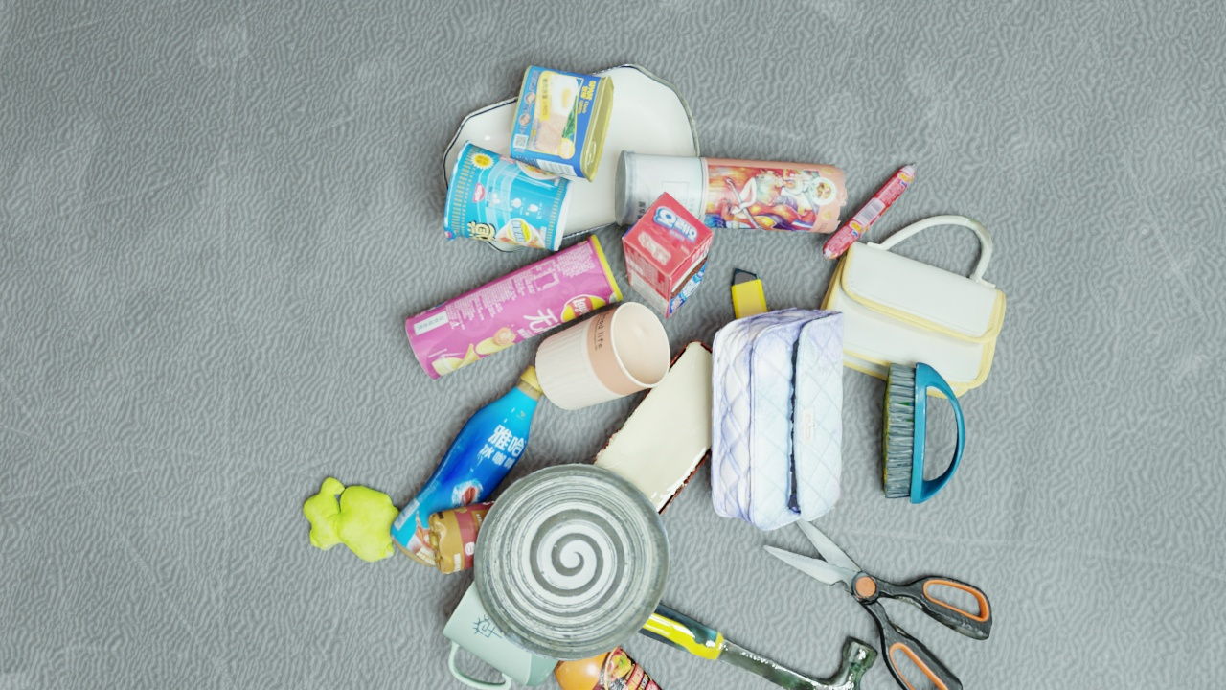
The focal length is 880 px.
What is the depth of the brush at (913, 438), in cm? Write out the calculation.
Opposite edges: (921, 362), (921, 502)
Real size across the view ~ 13.0 cm
Size in the image = 502 - 362 = 140 px
Distance = focal length * real size / size in the image = 880 * 13.0 / 140 = 81.7 cm
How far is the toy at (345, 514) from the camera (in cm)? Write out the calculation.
Opposite edges: (302, 507), (390, 530)
Real size across the view ~ 9.3 cm
Size in the image = sqrt((390 - 302)**2 + (530 - 507)**2) = 91 px
Distance = focal length * real size / size in the image = 880 * 9.3 / 91 = 89.9 cm
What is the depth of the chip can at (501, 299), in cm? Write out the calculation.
Opposite edges: (413, 351), (609, 266)
Real size across the view ~ 21.6 cm
Size in the image = sqrt((609 - 413)**2 + (351 - 266)**2) = 214 px
Distance = focal length * real size / size in the image = 880 * 21.6 / 214 = 88.8 cm
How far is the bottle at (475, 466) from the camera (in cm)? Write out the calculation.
Opposite edges: (537, 379), (405, 554)
Real size across the view ~ 21.9 cm
Size in the image = sqrt((537 - 405)**2 + (554 - 379)**2) = 219 px
Distance = focal length * real size / size in the image = 880 * 21.9 / 219 = 88.0 cm
